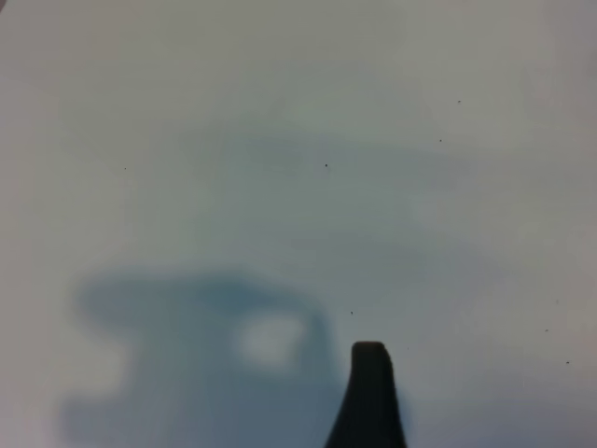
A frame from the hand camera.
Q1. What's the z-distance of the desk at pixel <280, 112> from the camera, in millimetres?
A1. 323 millimetres

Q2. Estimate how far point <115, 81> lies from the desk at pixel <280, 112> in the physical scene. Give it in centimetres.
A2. 11.4 centimetres

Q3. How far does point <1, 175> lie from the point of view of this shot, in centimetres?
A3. 29.8 centimetres

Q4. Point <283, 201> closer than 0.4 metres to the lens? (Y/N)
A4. Y

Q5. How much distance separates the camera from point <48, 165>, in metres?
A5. 0.301 metres

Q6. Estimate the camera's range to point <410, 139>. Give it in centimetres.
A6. 31.9 centimetres

